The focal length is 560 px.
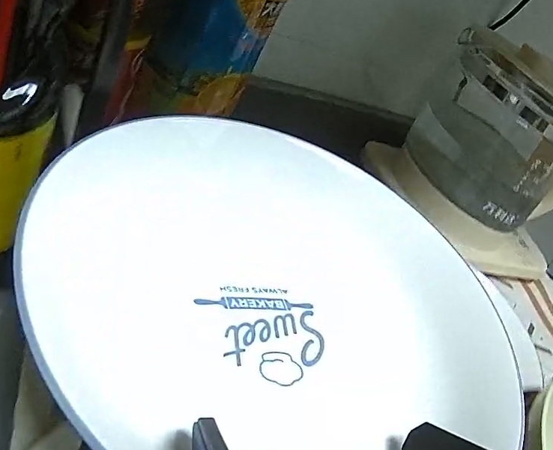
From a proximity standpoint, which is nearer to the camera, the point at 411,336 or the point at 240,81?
the point at 411,336

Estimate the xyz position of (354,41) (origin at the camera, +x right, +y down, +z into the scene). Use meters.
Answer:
(0.084, -0.185, 0.542)

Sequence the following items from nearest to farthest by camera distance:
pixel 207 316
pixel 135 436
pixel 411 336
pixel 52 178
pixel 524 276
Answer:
1. pixel 135 436
2. pixel 52 178
3. pixel 207 316
4. pixel 411 336
5. pixel 524 276

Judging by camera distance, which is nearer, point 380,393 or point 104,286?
point 104,286

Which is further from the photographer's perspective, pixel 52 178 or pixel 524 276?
pixel 524 276

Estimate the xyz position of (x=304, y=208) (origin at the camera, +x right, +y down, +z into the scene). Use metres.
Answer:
(0.013, -0.007, 0.253)

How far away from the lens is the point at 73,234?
0.18 m

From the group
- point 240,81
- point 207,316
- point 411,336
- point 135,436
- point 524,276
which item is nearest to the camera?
point 135,436

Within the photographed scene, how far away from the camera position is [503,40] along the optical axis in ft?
1.61

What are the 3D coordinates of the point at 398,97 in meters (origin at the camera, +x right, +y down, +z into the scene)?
(0.143, -0.147, 0.621)

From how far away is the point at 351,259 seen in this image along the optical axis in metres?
0.25

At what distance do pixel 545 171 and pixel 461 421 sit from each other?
35.3cm

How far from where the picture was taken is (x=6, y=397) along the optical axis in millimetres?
239

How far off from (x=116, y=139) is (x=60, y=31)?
2.83 inches

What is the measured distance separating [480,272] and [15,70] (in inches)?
16.95

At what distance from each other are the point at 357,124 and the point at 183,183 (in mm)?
394

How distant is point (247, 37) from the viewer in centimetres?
37.8

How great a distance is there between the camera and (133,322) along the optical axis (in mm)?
179

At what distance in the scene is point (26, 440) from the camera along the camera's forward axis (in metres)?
0.22

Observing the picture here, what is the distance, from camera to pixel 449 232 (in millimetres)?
514

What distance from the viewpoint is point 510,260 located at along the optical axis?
554mm

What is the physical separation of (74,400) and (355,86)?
1.698 ft

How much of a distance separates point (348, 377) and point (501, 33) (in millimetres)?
550
